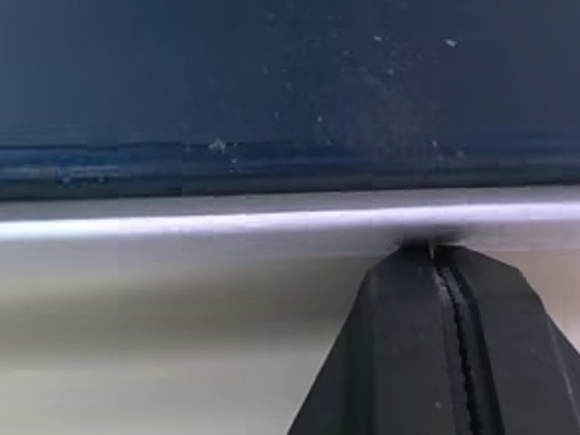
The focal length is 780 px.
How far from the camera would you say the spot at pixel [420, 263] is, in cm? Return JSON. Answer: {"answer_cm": 8.1}
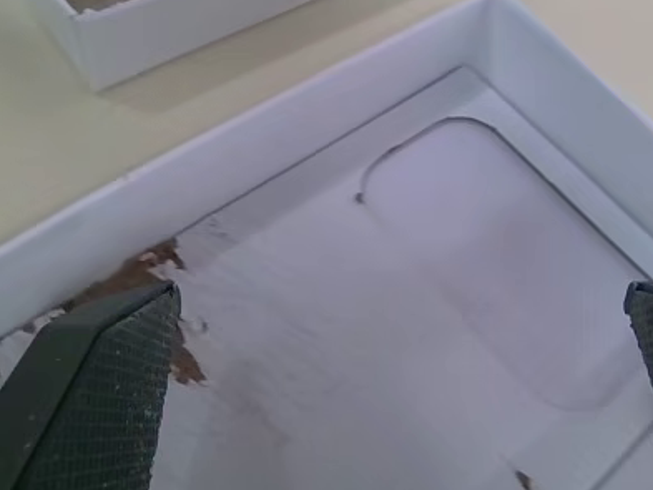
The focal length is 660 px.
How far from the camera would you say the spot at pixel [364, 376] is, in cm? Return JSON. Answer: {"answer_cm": 13.8}
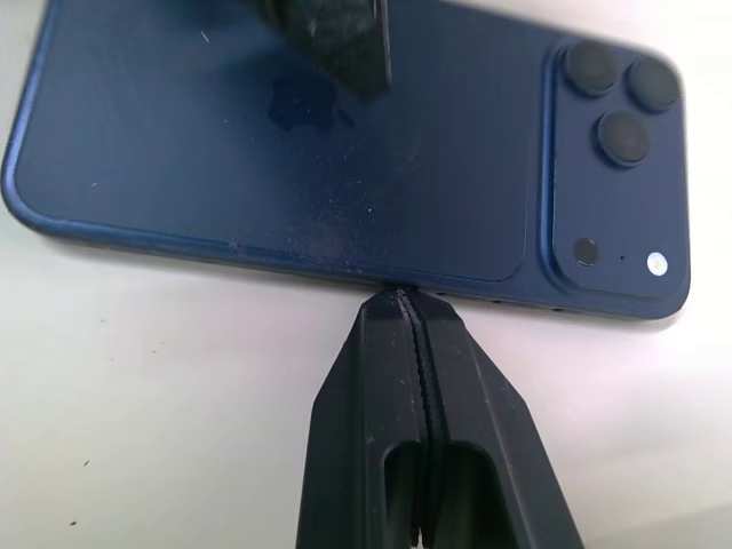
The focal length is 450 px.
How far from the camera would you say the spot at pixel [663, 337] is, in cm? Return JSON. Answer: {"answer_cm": 11.5}
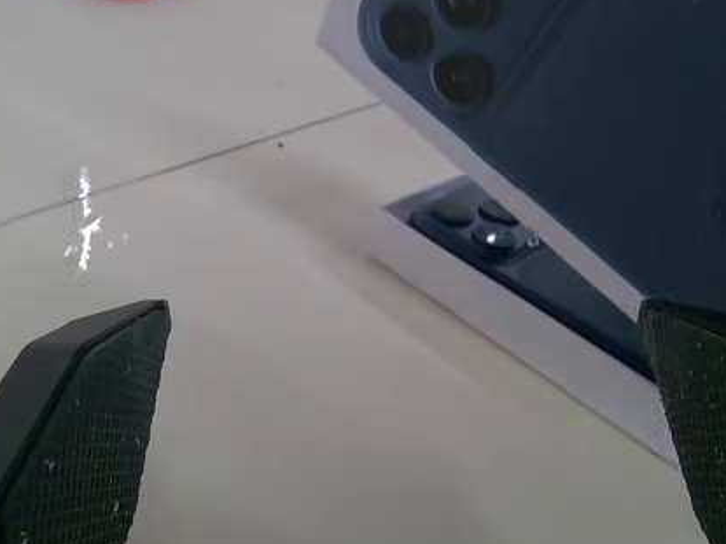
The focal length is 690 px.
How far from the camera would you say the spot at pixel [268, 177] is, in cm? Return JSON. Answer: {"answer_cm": 28.4}
